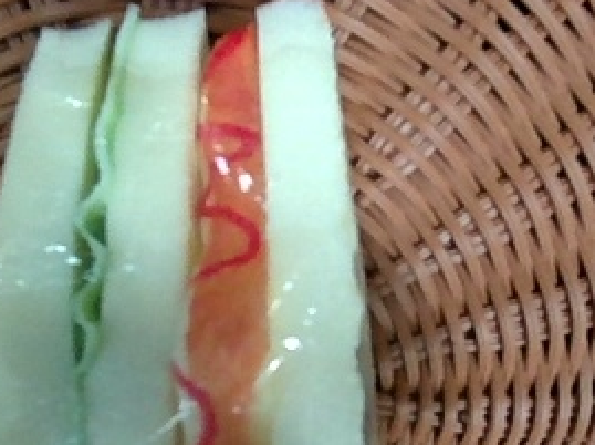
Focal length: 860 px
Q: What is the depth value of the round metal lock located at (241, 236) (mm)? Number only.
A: No round metal lock visible
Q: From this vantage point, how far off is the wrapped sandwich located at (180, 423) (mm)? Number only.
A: 105
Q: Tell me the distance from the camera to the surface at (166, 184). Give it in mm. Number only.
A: 120
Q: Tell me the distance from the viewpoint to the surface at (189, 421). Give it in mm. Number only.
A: 105
